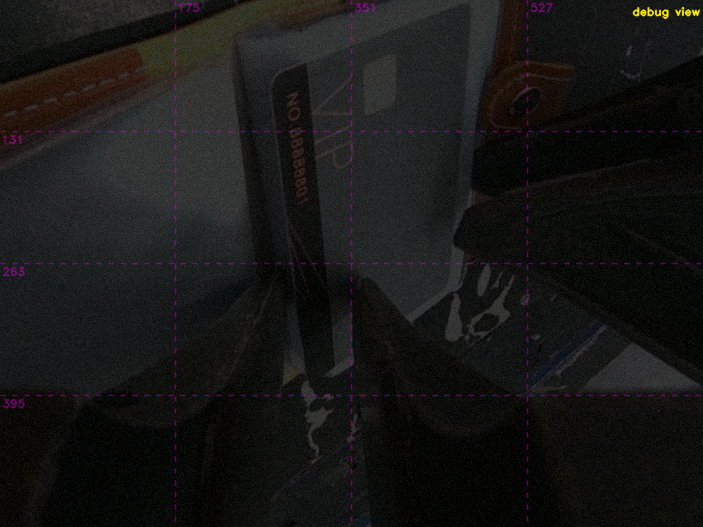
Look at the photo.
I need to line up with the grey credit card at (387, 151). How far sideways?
1.7 centimetres right

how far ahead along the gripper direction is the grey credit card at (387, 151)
1.7 centimetres

